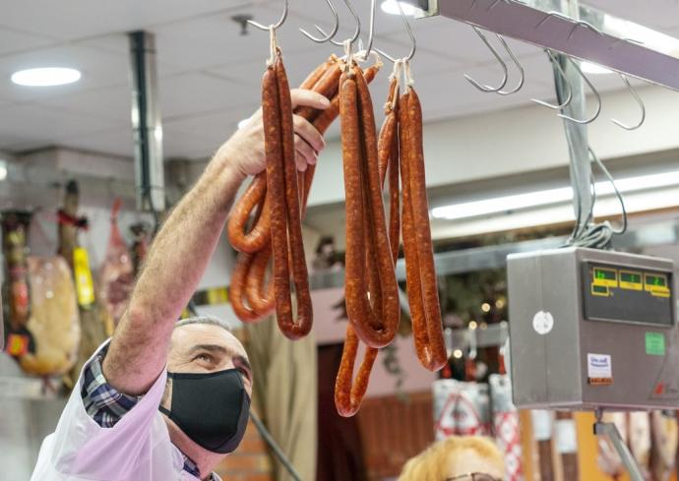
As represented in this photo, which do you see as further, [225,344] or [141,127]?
[141,127]

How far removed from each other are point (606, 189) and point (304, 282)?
463 centimetres

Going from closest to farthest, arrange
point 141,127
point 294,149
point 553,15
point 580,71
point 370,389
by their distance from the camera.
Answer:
point 294,149 → point 553,15 → point 580,71 → point 141,127 → point 370,389

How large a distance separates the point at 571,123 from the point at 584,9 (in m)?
0.57

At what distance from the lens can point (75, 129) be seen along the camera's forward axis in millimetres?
6113

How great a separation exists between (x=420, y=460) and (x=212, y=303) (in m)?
1.60

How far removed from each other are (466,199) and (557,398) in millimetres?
3522

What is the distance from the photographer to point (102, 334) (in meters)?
5.90

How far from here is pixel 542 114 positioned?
6.13m

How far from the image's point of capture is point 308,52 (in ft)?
16.6

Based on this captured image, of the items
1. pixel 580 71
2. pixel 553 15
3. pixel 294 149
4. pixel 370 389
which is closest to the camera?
pixel 294 149

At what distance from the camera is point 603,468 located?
18.6 feet

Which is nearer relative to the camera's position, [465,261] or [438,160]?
[465,261]

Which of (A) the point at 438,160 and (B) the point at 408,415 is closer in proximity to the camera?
(A) the point at 438,160

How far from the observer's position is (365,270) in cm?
187

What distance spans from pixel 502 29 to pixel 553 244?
3.38 metres

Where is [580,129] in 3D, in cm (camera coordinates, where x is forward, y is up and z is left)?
(329, 28, -60)

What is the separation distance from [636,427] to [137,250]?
2324 mm

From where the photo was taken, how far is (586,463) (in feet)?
18.9

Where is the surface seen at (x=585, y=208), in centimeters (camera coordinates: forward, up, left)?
(332, 8, -62)

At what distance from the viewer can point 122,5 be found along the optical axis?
447 centimetres

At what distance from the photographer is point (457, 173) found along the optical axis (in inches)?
251

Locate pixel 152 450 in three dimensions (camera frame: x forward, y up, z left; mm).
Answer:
(2312, -368, 328)
